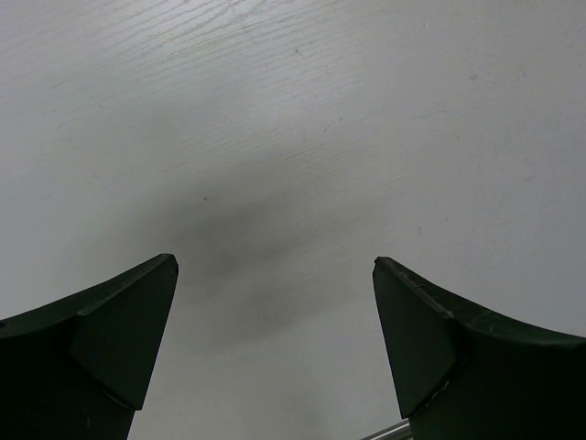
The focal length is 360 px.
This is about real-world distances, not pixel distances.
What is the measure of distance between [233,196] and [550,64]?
0.841 feet

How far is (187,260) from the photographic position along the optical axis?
27.1cm

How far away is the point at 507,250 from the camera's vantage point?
12.48 inches

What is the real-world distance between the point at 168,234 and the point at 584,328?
41.8 cm

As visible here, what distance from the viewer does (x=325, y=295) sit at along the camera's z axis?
301 millimetres

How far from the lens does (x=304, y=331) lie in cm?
31.0

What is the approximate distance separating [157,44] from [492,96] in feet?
0.784

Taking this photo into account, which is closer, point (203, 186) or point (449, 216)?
point (203, 186)

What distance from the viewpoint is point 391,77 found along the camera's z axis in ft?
0.822

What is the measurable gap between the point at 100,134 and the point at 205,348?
18.4 centimetres

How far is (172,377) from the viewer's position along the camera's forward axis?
304mm

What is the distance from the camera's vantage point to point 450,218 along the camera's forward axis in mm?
296

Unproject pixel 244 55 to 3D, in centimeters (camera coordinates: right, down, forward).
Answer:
(-2.7, -10.8, 23.1)

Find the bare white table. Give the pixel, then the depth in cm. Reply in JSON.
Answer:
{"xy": [366, 110], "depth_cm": 25.5}

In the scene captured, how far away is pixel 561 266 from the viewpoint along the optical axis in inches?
13.10

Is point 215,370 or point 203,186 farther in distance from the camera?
point 215,370

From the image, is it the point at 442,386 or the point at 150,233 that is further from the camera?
the point at 150,233

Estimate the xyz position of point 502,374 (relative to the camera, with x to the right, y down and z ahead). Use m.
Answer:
(0.037, 0.025, 0.060)
